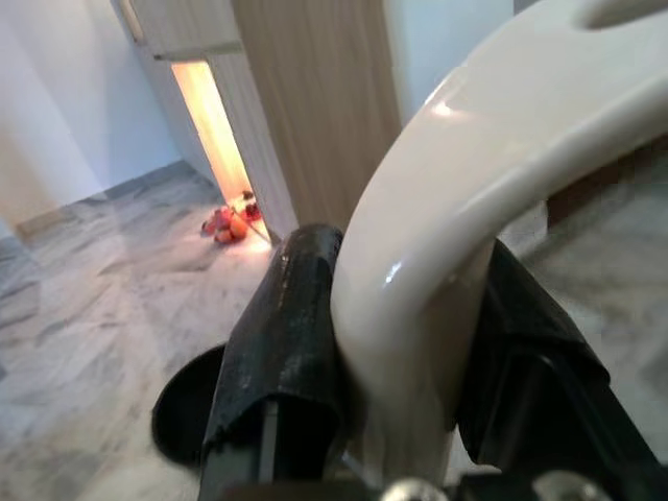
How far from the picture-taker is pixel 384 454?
6.6 centimetres

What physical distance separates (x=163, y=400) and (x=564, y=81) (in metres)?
0.94

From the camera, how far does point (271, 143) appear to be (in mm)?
1163

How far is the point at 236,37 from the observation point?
1047mm

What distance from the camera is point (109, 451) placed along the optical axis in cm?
104.7

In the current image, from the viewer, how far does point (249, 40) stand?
103.6 cm

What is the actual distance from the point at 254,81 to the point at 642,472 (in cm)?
114.2

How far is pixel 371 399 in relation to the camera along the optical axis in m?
0.06

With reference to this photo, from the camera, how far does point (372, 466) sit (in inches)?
2.67

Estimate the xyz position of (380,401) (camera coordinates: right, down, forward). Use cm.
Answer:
(0.7, 2.3, 6.1)

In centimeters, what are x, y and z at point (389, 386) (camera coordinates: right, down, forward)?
(0.8, 2.0, 5.9)

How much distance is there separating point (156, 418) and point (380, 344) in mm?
892

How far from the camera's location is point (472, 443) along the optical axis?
0.227 ft

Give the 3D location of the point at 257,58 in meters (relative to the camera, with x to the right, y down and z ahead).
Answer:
(-0.192, -0.468, 1.059)

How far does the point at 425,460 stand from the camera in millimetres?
69

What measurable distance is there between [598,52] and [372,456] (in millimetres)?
65
